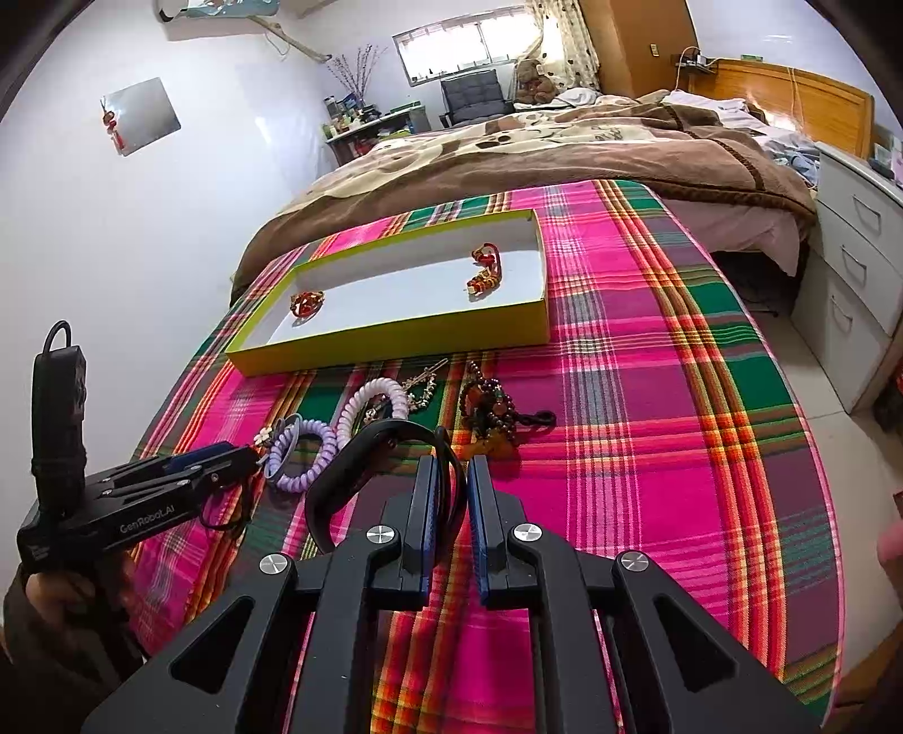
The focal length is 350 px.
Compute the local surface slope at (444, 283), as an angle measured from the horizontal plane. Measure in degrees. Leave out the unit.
2
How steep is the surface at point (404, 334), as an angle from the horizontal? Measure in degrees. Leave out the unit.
87
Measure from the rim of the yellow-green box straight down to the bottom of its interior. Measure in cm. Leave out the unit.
3.2
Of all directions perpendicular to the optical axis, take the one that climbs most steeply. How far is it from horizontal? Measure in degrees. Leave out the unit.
48
